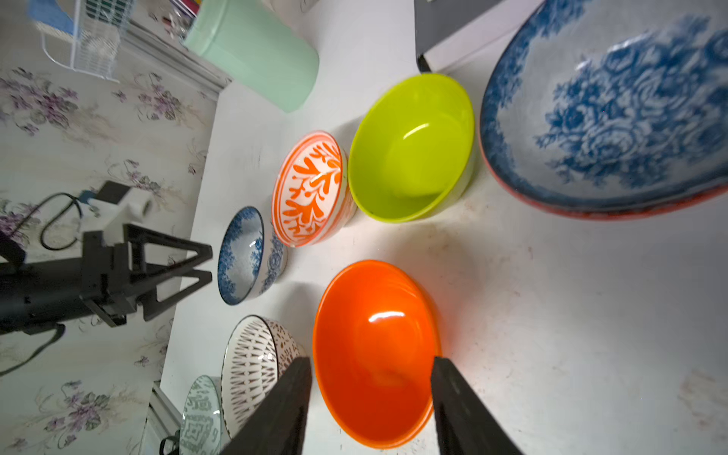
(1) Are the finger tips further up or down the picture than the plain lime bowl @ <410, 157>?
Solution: down
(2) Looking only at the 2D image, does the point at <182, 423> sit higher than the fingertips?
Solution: no
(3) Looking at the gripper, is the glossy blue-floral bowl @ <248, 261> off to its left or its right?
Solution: left
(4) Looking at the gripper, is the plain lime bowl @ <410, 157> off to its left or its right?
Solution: right
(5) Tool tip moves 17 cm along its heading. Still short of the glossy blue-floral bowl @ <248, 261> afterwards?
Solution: yes
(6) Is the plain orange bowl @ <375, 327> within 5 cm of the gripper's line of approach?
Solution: no
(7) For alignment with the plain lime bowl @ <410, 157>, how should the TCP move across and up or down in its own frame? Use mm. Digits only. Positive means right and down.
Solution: 40, -36
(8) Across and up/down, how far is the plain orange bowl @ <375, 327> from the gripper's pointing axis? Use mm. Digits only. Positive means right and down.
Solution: 7, 84
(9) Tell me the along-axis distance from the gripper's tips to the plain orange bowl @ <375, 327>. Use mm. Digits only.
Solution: 98
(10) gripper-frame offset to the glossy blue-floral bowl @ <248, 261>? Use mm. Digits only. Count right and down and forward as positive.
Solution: -173, 122, 249
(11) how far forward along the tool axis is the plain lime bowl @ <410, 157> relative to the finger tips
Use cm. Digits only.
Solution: 18
